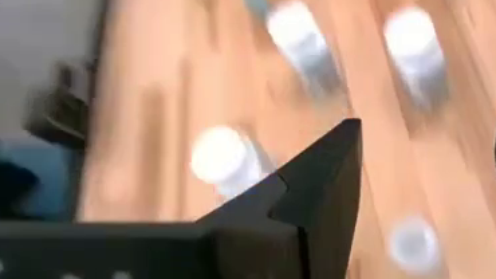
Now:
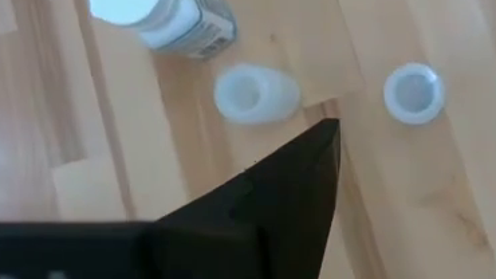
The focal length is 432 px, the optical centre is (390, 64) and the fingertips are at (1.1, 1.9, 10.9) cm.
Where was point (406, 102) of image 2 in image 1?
[409, 255]
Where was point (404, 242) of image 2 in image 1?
out of view
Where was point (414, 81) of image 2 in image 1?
[415, 236]
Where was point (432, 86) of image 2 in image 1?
[429, 240]
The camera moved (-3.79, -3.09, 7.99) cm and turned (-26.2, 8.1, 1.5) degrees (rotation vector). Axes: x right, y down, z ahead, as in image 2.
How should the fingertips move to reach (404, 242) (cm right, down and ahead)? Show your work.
In image 1: out of view, so can't triangulate
Depth ≈ 27.5 cm
Right of the camera = (x − centre x) × depth / focal length = (404 − 390) × 27.5 / 432 = 0.9 cm
Down from the camera = (y − centre y) × depth / focal length = (242 − 64) × 27.5 / 432 = 11.3 cm
Offset = (right, down, depth) − fingertips = (0.9, 11.3, 27.5) − (1.1, 1.9, 10.9) = (-0.2, 9.4, 16.6) cm
Would closing now pinch that exact spot? no
